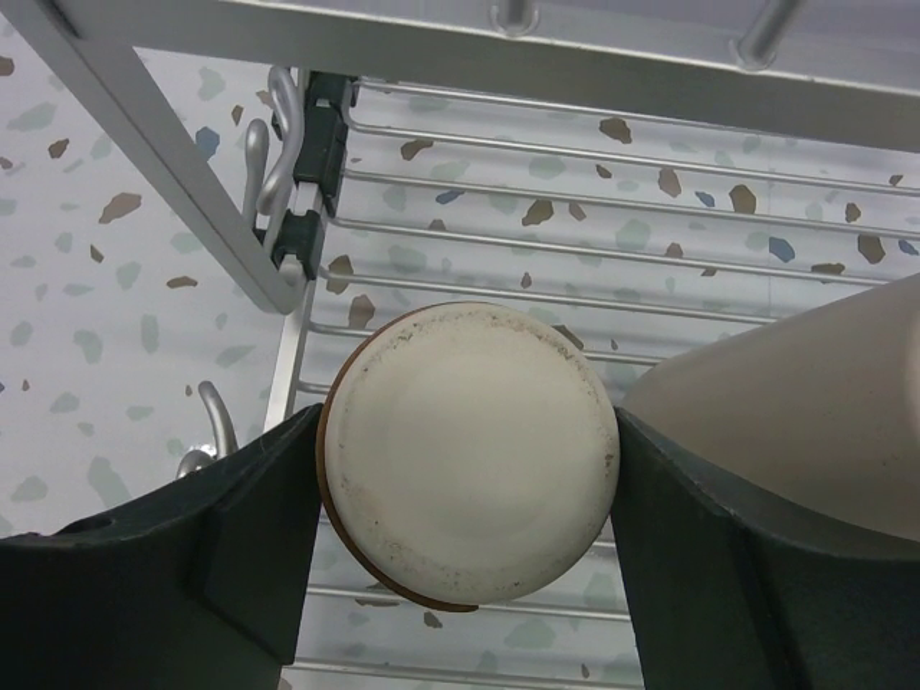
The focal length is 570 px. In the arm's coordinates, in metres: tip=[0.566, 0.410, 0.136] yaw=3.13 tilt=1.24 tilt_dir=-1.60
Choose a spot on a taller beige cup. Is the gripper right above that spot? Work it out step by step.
Taller beige cup: pixel (799, 403)
Spot straight below the gripper: (466, 421)
Error right in the picture ≈ 0.067 m
Error up in the picture ≈ -0.004 m
Picture right, in the arm's axes = (cos(yaw), sin(yaw)) = (cos(3.13), sin(3.13)) = (-1.000, 0.012)
Picture up, in the arm's axes = (-sin(yaw), cos(yaw)) = (-0.012, -1.000)
Move = error right × picture right + error up × picture up = 0.067 × (-1.000, 0.012) + (-0.004) × (-0.012, -1.000) = (-0.067, 0.005) m
New position = tip + move = (0.566, 0.410) + (-0.067, 0.005) = (0.499, 0.415) m
Distance to move = √((-0.067)² + 0.005²) = 0.067 m
Lined up (within 0.02 m)? 0.067 ≥ 0.02, so no
